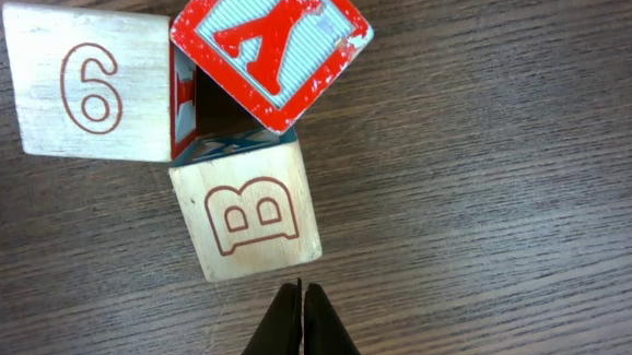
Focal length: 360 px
### What's the length of the vector from the surface at [308, 329] to the surface at [358, 314]?
~2.5 inches

### Quick one: depth of the surface at [551, 211]?
~5.0 inches

### How far from the camera would you say the surface at [234, 241] is?
~3.2 inches

### closer to camera: the surface at [308, 329] or the surface at [358, 314]?
the surface at [308, 329]

### Give the depth of the surface at [129, 327] relative to the camera.
~4.7 inches

### Say the depth of the surface at [616, 68].
~4.4 inches

### Is the surface at [599, 51] less than 3.1 inches from the camera? True or false?
false

